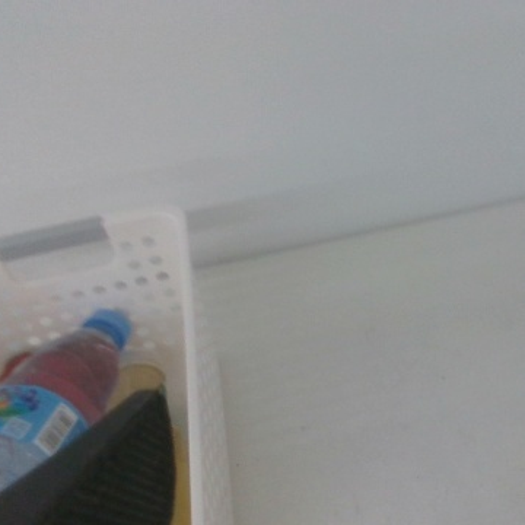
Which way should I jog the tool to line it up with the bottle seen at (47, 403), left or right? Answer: Left
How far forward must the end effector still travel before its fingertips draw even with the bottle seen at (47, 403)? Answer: 8.8 in
